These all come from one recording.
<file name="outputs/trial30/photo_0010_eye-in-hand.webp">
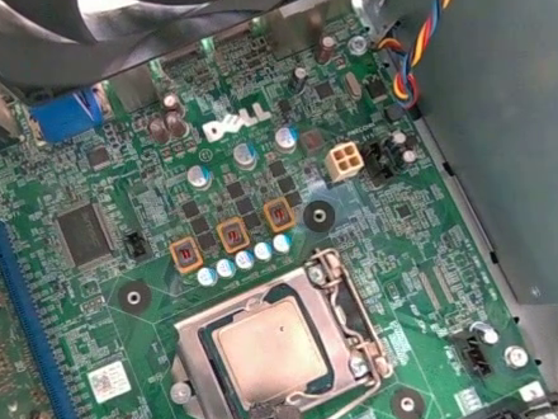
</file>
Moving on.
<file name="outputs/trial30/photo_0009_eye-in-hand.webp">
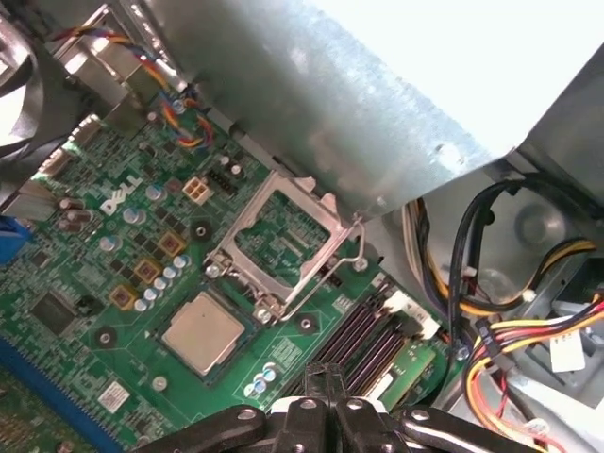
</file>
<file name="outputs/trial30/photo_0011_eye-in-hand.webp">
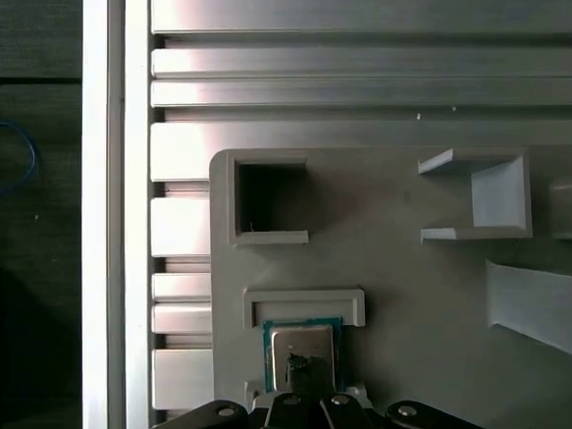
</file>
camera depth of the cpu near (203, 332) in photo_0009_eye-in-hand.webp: 193 millimeters
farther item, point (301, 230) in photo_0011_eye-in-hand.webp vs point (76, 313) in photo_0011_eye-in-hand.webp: Point (76, 313) in photo_0011_eye-in-hand.webp
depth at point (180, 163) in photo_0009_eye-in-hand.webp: 207 millimeters
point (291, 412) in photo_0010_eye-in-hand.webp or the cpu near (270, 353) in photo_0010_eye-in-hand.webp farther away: The cpu near (270, 353) in photo_0010_eye-in-hand.webp
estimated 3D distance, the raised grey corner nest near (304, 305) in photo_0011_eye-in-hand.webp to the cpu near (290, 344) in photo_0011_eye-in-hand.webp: 19 millimeters
